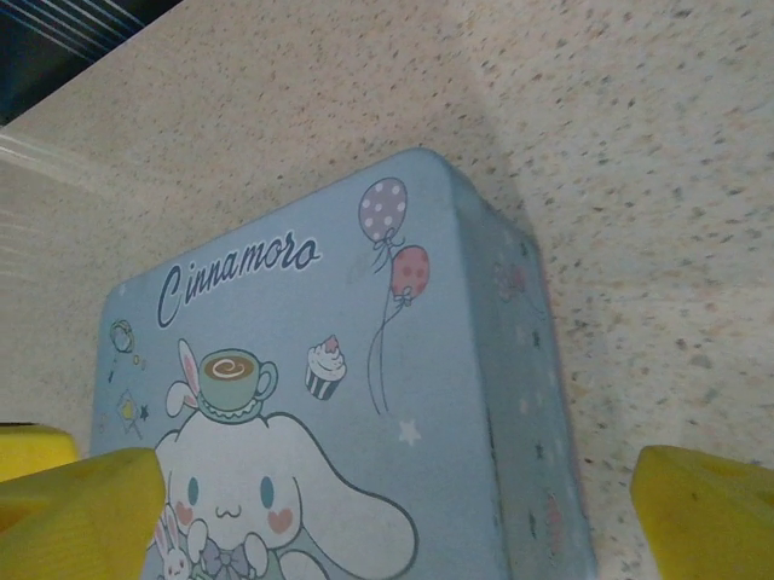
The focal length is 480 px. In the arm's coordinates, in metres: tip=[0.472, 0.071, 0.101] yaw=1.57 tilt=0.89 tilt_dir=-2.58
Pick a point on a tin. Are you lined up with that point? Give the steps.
Tin: at (363, 423)
Going straight down, the gripper lands at: (426, 465)
Error right in the image: about -0.017 m
Error up in the image: about 0.009 m
Image right, in the arm's axes = (cos(yaw), sin(yaw)) = (cos(1.57), sin(1.57)) = (0.001, 1.000)
Image up, in the arm's axes = (-sin(yaw), cos(yaw)) = (-1.000, 0.001)
Move = error right * image right + error up * image up = -0.017 * (0.001, 1.000) + 0.009 * (-1.000, 0.001) = (-0.009, -0.017) m
New position = tip + move = (0.472, 0.071) + (-0.009, -0.017) = (0.463, 0.054) m
Distance to move = sqrt((-0.009)^2 + (-0.017)^2) = 0.019 m
Lined up (within 0.02 m)? 0.019 < 0.02, so yes
